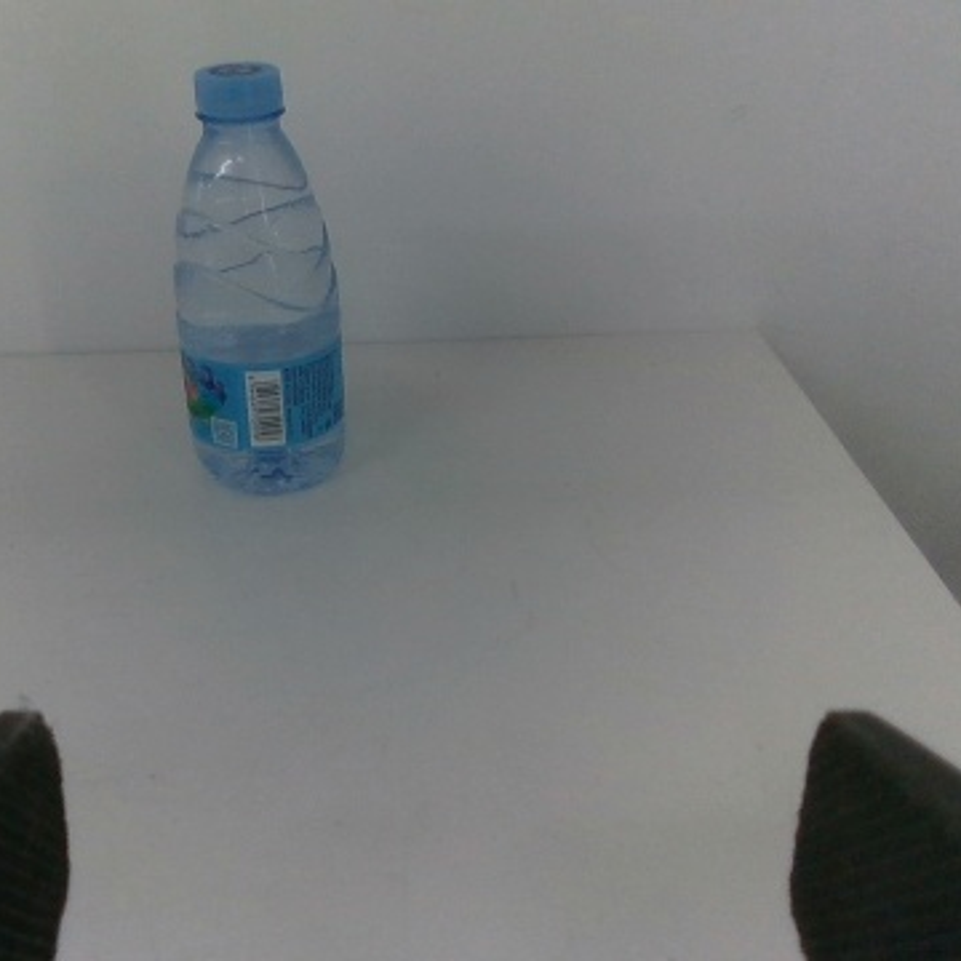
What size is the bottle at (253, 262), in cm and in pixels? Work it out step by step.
True span ≈ 16.6 cm
Opposite edges: (240, 66), (270, 492)
Span in the image = √((270 - 240)² + (492 - 66)²) = 427 px
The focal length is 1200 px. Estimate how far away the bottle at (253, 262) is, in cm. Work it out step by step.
Depth = focal length × true span / span in the image = 1200 × 16.6 / 427 = 46.7 cm
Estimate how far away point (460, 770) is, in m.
0.358
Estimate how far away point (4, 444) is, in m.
0.553
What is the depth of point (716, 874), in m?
0.321
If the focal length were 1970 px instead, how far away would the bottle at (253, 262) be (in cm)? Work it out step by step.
Depth = focal length × true span / span in the image = 1970 × 16.6 / 427 = 76.6 cm
